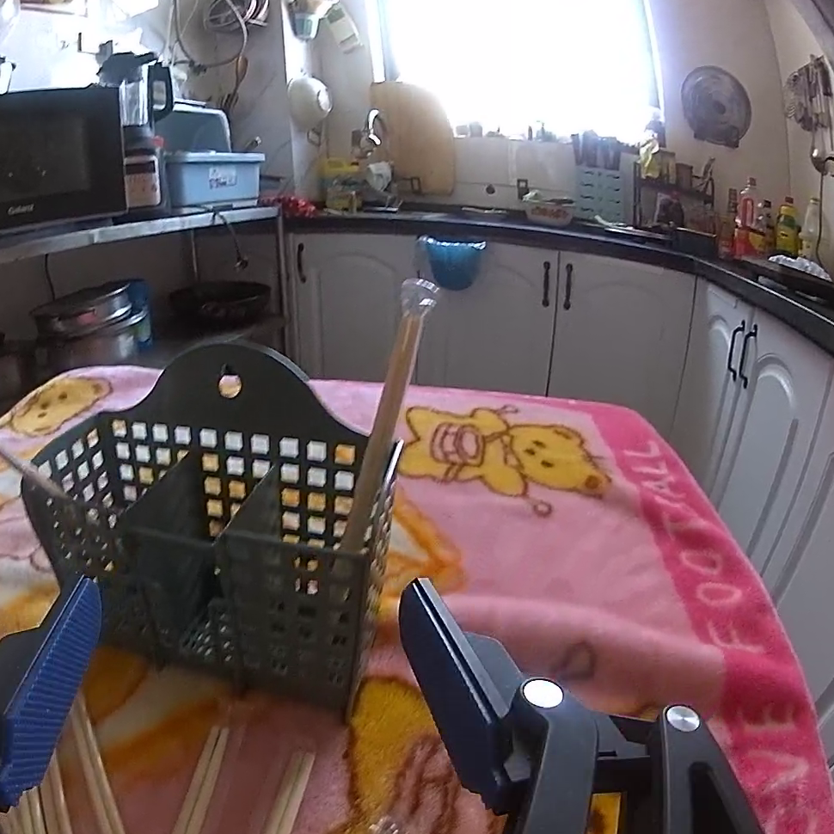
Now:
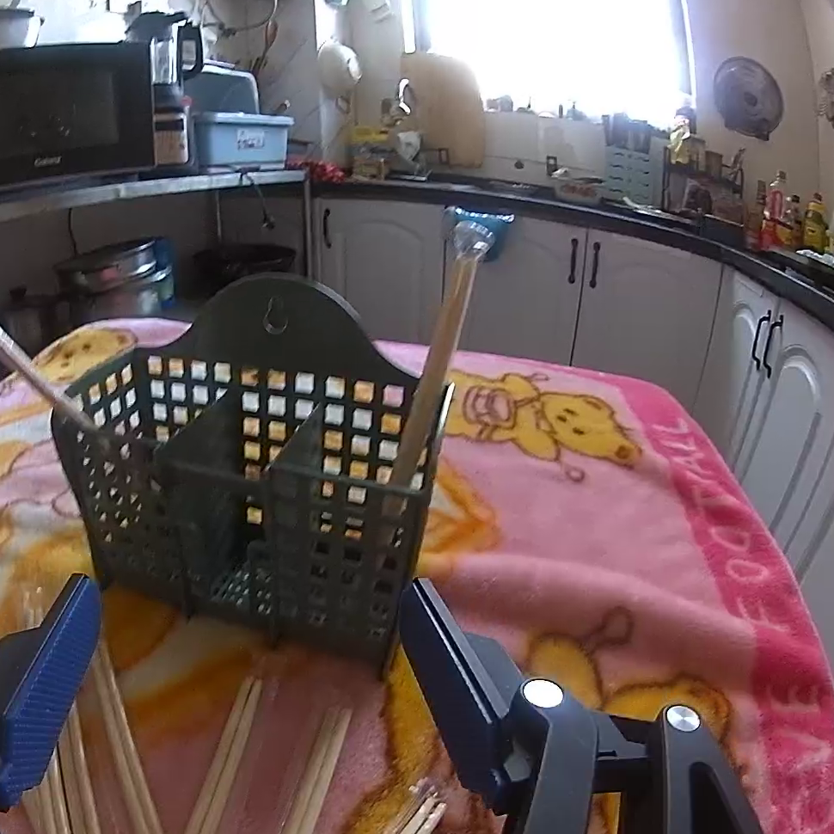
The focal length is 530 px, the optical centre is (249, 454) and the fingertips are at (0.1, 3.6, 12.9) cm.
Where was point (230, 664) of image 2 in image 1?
[199, 711]
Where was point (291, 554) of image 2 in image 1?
[250, 612]
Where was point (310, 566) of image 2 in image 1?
[269, 621]
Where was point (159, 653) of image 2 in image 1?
[132, 702]
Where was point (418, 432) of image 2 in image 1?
[368, 489]
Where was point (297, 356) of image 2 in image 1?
[251, 419]
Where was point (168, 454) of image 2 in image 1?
[129, 519]
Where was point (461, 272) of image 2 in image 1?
[408, 328]
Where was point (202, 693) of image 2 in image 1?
[173, 740]
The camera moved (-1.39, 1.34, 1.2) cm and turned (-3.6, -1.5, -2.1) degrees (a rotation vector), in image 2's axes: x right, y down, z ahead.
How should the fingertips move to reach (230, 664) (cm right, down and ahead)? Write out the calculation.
Match in image 1: (199, 711)
Lens distortion: too large to triangulate
Estimated depth ~ 24.4 cm
Right of the camera ~ -1.0 cm
Down from the camera ~ 10.3 cm
From the fingertips = (right, down, depth) - fingertips = (-1.0, 10.3, 24.4) - (0.1, 3.6, 12.9) = (-1.1, 6.7, 11.5) cm
Would closing now pinch that exact spot? no
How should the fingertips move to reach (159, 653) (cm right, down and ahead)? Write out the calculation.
Match in image 1: (132, 702)
Lens distortion: too large to triangulate
Estimated depth ~ 25.1 cm
Right of the camera ~ -4.5 cm
Down from the camera ~ 10.0 cm
From the fingertips = (right, down, depth) - fingertips = (-4.5, 10.0, 25.1) - (0.1, 3.6, 12.9) = (-4.6, 6.4, 12.2) cm
Would closing now pinch that exact spot? no
